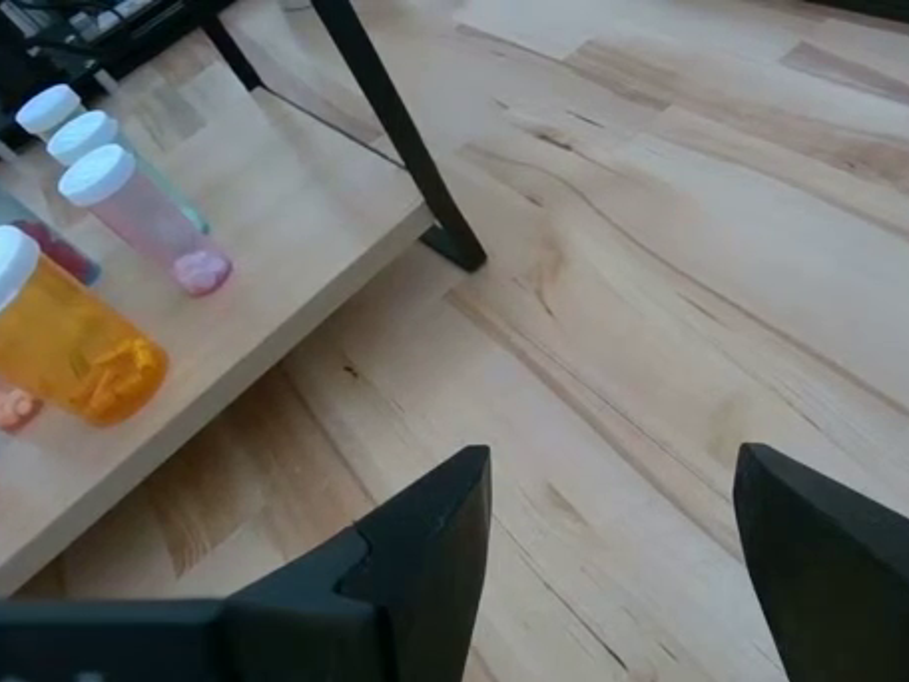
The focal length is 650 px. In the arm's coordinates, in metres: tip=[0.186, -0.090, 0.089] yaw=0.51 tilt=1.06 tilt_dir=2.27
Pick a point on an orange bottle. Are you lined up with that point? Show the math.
Orange bottle: pixel (40, 330)
Going straight down, the gripper lands at: (703, 636)
Offset right in the picture ≈ -0.196 m
Offset up in the picture ≈ 0.090 m
Picture right, in the arm's axes = (cos(yaw), sin(yaw)) = (cos(0.51), sin(0.51)) = (0.873, 0.488)
Picture up, in the arm's axes = (-sin(yaw), cos(yaw)) = (-0.488, 0.873)
Move = offset right * picture right + offset up * picture up = -0.196 * (0.873, 0.488) + 0.090 * (-0.488, 0.873) = (-0.215, -0.017) m
New position = tip + move = (0.186, -0.090) + (-0.215, -0.017) = (-0.029, -0.107) m
Length of the move = sqrt((-0.215)^2 + (-0.017)^2) = 0.216 m
Lined up (within 0.02 m)? 0.216 >= 0.02, so no
